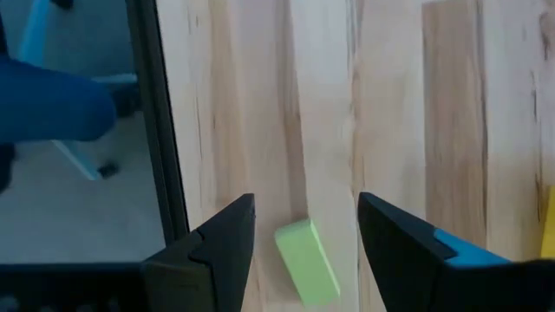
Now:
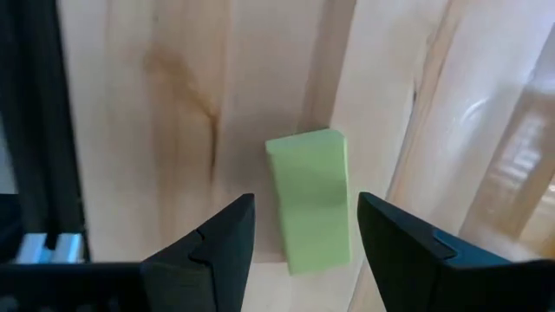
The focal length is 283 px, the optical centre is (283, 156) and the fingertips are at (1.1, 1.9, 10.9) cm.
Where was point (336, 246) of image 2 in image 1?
[326, 287]
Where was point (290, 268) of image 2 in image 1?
[300, 304]
